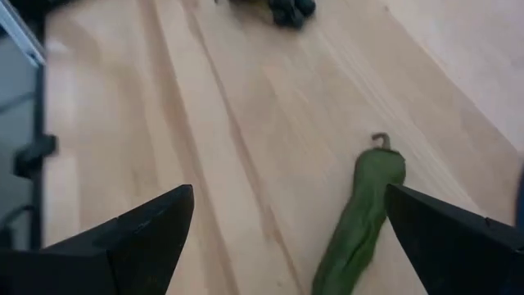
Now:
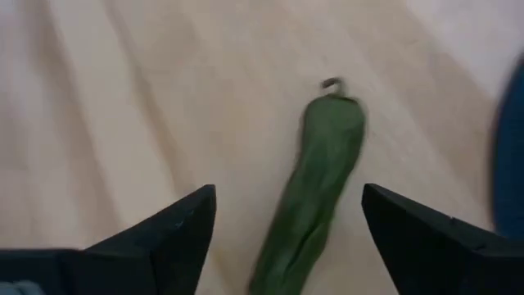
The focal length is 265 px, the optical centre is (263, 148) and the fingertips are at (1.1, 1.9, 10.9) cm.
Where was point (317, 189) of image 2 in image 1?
[365, 218]
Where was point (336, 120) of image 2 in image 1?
[382, 167]
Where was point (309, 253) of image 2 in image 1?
[359, 263]
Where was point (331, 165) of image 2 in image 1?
[376, 202]
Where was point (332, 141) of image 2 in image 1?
[378, 184]
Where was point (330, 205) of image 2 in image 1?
[375, 230]
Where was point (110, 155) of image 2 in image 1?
[215, 182]
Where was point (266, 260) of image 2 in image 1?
[326, 266]
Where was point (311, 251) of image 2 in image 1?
[360, 261]
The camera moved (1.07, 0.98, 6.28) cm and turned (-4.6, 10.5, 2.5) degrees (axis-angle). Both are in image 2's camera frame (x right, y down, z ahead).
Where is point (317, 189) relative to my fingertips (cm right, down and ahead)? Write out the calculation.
Same point in image 1: (365, 218)
Lens distortion: small
With the camera's turn undone = (365, 218) rotated by (4.6, -10.5, -2.5) degrees = (313, 190)
Parallax in x = 313 − 317 = -4 px, too small to triangulate
Estimated depth ≈ 12.7 cm
Right of the camera = (x − centre x) × depth ÷ focal length = (317 − 263) × 12.7 ÷ 265 = 2.6 cm
Down from the camera = (y − centre y) × depth ÷ focal length = (189 − 148) × 12.7 ÷ 265 = 2.0 cm
Offset = (right, down, depth) − fingertips = (2.6, 2.0, 12.7) − (1.1, 1.9, 10.9) = (1.5, 0.1, 1.8) cm
Between the fingers? no
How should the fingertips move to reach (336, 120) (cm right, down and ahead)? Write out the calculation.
Same point in image 1: (382, 167)
Lens distortion: small
With the camera's turn undone = (382, 167) rotated by (4.6, -10.5, -2.5) degrees = (328, 141)
Parallax in y = 141 − 120 = 21 px
Pixels from centre = 141 − 148 = -7 px
Depth = (focal length × move down − pixels from centre × move ahead) ÷ parallax = (265 × 0.98 − (-7) × 6.28) ÷ 21 = (259.7 − (-43.96)) ÷ 21 = 303.66 ÷ 21 = 14.5 cm
Right of the camera = (x − centre x) × depth ÷ focal length = (336 − 263) × 14.5 ÷ 265 = 4.0 cm
Down from the camera = (y − centre y) × depth ÷ focal length = (120 − 148) × 14.5 ÷ 265 = -1.5 cm
Offset = (right, down, depth) − fingertips = (4.0, -1.5, 14.5) − (1.1, 1.9, 10.9) = (2.9, -3.4, 3.6) cm
Between the fingers? no
